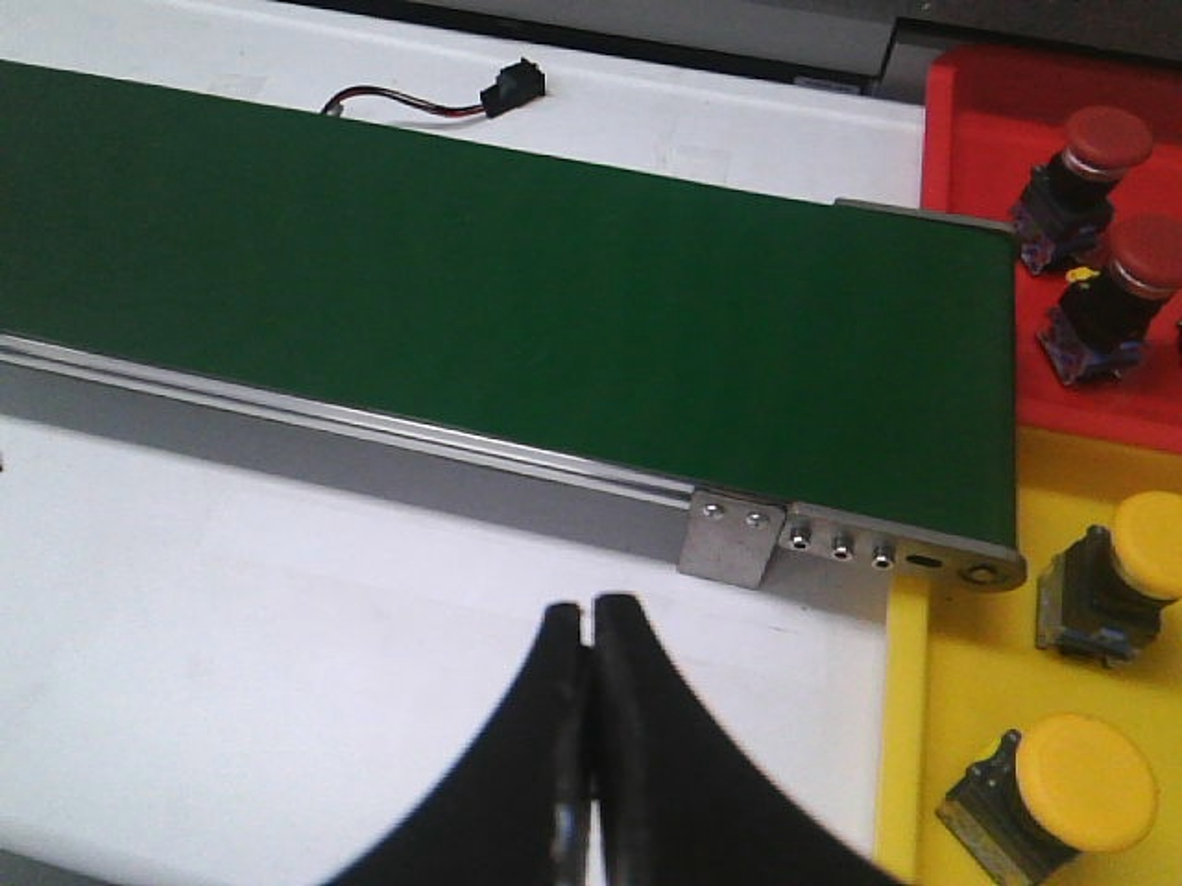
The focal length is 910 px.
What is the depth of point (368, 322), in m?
0.357
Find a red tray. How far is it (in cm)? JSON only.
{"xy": [1000, 100], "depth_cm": 51.9}
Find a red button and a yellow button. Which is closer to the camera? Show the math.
Red button: at (1105, 137), depth: about 40.4 cm
Yellow button: at (1085, 779), depth: about 25.8 cm
Compare the depths: 25.8 < 40.4
Closer: yellow button
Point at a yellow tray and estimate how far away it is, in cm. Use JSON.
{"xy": [970, 678], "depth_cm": 35.0}
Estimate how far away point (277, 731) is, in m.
0.342
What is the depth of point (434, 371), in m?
0.344
